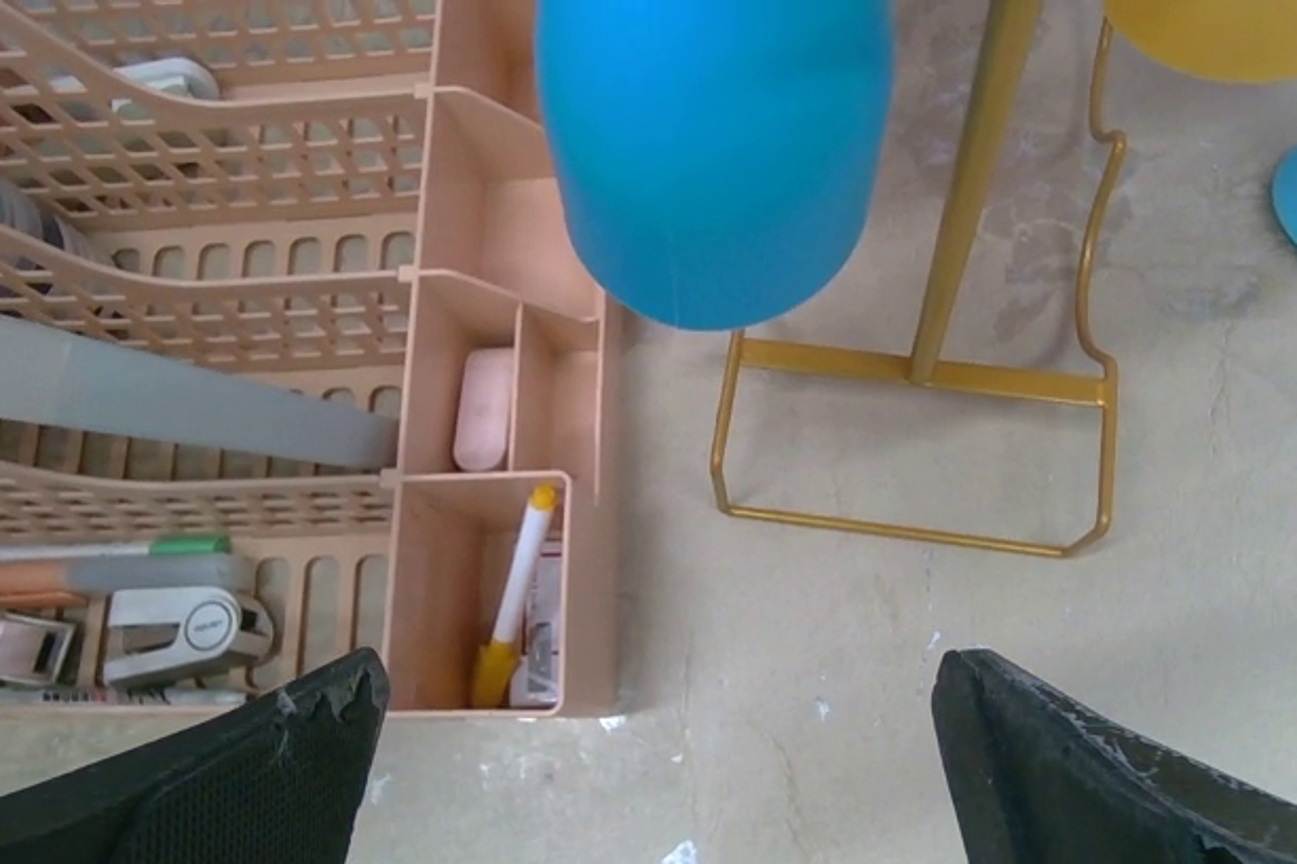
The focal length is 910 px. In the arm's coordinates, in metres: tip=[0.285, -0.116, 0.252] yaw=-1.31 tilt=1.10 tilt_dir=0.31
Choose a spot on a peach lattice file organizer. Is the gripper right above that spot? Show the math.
Peach lattice file organizer: pixel (317, 212)
Going straight down, the gripper lands at: (760, 728)
Error right in the picture ≈ -0.213 m
Error up in the picture ≈ 0.242 m
Picture right, in the arm's axes = (cos(yaw), sin(yaw)) = (cos(-1.31), sin(-1.31)) = (0.258, -0.966)
Picture up, in the arm's axes = (-sin(yaw), cos(yaw)) = (0.966, 0.258)
Move = error right * picture right + error up * picture up = -0.213 * (0.258, -0.966) + 0.242 * (0.966, 0.258) = (0.179, 0.268) m
New position = tip + move = (0.285, -0.116) + (0.179, 0.268) = (0.464, 0.152) m
Distance to move = sqrt(0.179^2 + 0.268^2) = 0.322 m
Lined up (within 0.02 m)? 0.322 >= 0.02, so no
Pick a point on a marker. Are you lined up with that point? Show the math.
Marker: pixel (174, 543)
Going straight down, the gripper lands at: (760, 728)
Error right in the picture ≈ -0.255 m
Error up in the picture ≈ 0.077 m
Picture right, in the arm's axes = (cos(yaw), sin(yaw)) = (cos(-1.31), sin(-1.31)) = (0.258, -0.966)
Picture up, in the arm's axes = (-sin(yaw), cos(yaw)) = (0.966, 0.258)
Move = error right * picture right + error up * picture up = -0.255 * (0.258, -0.966) + 0.077 * (0.966, 0.258) = (0.009, 0.266) m
New position = tip + move = (0.285, -0.116) + (0.009, 0.266) = (0.294, 0.150) m
Distance to move = sqrt(0.009^2 + 0.266^2) = 0.266 m
Lined up (within 0.02 m)? 0.266 >= 0.02, so no
